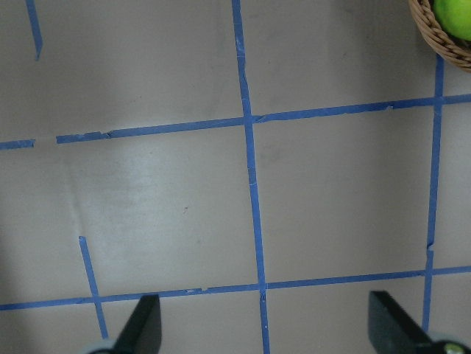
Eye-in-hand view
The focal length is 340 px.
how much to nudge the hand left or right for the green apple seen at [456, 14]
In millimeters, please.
right 202
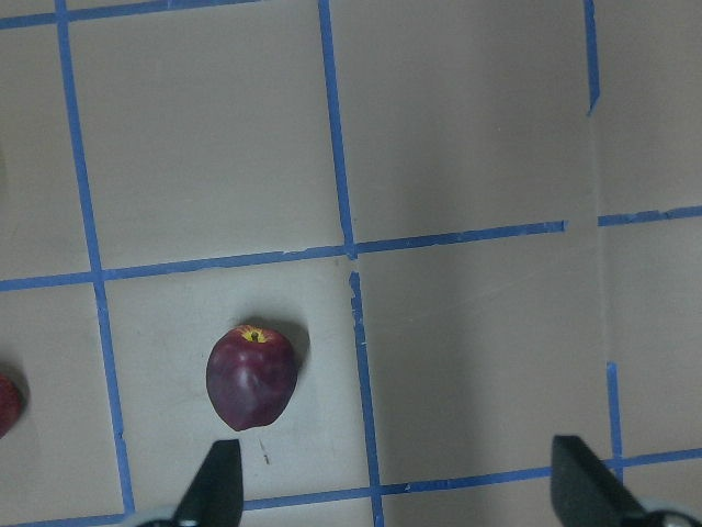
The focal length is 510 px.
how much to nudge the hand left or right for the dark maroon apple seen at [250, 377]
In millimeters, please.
left 99
